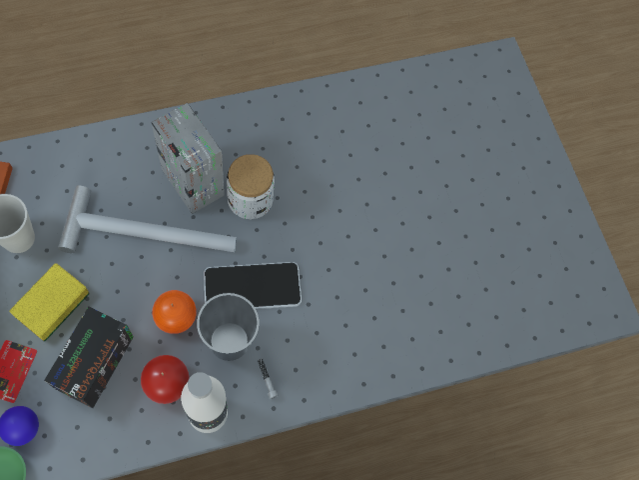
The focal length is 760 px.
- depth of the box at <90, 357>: 1.095 meters
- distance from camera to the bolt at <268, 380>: 1.169 meters
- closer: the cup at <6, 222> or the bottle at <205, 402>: the bottle
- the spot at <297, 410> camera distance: 1.169 meters
